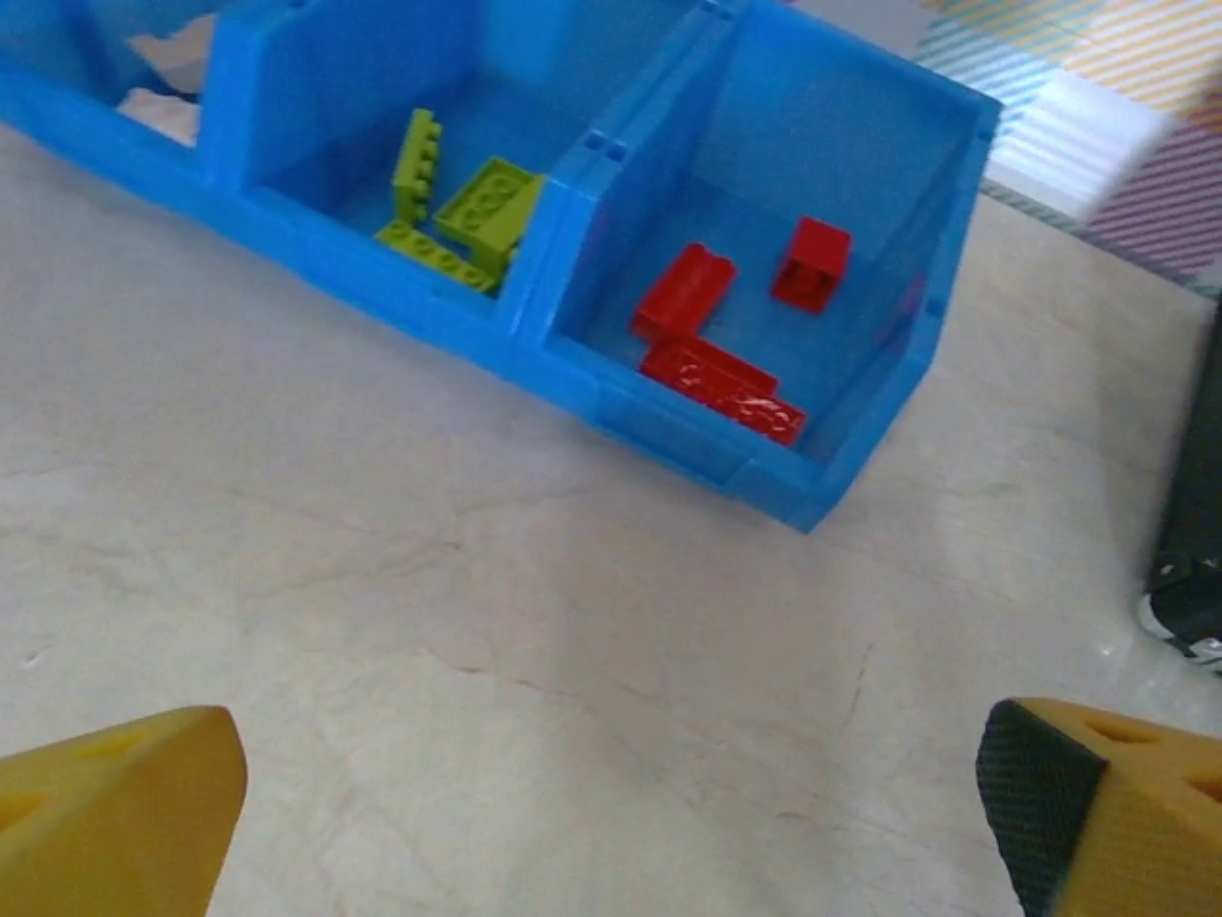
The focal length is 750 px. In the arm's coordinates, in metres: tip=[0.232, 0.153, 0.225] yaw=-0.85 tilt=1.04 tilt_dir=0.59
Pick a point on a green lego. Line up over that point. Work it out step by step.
Green lego: at (422, 144)
Going straight down, the gripper lands at: (493, 871)
Offset right in the image ≈ -0.066 m
Offset up in the image ≈ 0.339 m
Image right, in the arm's axes = (cos(yaw), sin(yaw)) = (cos(-0.85), sin(-0.85)) = (0.660, -0.751)
Image up, in the arm's axes = (-sin(yaw), cos(yaw)) = (0.751, 0.660)
Move = offset right × image right + offset up × image up = -0.066 × (0.660, -0.751) + 0.339 × (0.751, 0.660) = (0.211, 0.273) m
Target = tip + move = (0.232, 0.153) + (0.211, 0.273) = (0.443, 0.426) m
Distance to move = √(0.211² + 0.273²) = 0.345 m
Lined up already (within 0.02 m)? 0.345 ≥ 0.02, so no
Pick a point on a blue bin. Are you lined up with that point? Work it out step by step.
Blue bin: at (749, 96)
Going straight down, the gripper lands at: (493, 871)
Offset right in the image ≈ 0.108 m
Offset up in the image ≈ 0.373 m
Image right, in the arm's axes = (cos(yaw), sin(yaw)) = (cos(-0.85), sin(-0.85)) = (0.660, -0.751)
Image up, in the arm's axes = (-sin(yaw), cos(yaw)) = (0.751, 0.660)
Move = offset right × image right + offset up × image up = 0.108 × (0.660, -0.751) + 0.373 × (0.751, 0.660) = (0.351, 0.165) m
Target = tip + move = (0.232, 0.153) + (0.351, 0.165) = (0.583, 0.318) m
Distance to move = √(0.351² + 0.165²) = 0.388 m
Lined up (within 0.02 m)? 0.388 ≥ 0.02, so no
